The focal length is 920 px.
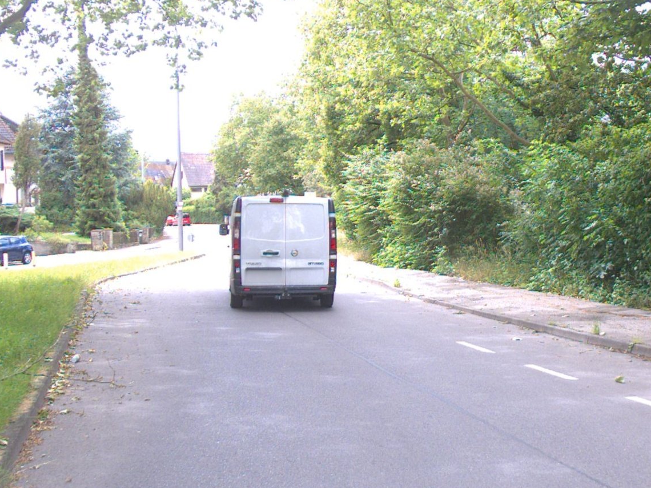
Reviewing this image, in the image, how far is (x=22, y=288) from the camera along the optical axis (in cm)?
1920

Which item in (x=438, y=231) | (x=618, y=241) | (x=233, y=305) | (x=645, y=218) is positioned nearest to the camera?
(x=645, y=218)

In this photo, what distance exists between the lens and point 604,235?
53.0 feet

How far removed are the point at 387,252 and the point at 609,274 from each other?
13.8 m

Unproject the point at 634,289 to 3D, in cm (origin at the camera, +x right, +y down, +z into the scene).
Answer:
(512, 74, 1495)

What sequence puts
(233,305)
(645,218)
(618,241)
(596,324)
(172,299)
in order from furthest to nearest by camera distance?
(172,299) → (233,305) → (618,241) → (645,218) → (596,324)

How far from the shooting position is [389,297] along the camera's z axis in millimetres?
19027

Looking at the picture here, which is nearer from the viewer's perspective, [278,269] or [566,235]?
[278,269]

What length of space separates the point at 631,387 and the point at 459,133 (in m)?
22.4

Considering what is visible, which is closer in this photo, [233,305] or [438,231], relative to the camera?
[233,305]

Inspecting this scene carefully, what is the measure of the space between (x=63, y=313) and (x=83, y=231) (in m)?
57.5

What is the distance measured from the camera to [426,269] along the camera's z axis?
25.7 meters

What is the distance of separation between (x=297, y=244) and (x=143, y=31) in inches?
256

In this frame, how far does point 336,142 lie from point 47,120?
49.6 metres

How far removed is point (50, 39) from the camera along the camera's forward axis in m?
20.1

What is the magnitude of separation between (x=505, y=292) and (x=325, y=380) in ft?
32.1

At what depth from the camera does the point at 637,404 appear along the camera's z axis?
7.64 metres

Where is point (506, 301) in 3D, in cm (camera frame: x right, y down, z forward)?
(323, 99, 1629)

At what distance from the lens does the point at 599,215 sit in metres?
15.9

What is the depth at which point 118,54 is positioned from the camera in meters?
21.4

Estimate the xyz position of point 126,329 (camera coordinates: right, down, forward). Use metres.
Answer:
(-2.81, 1.15, 13.56)

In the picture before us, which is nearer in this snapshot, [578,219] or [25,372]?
[25,372]

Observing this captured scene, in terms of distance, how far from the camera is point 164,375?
9463 mm
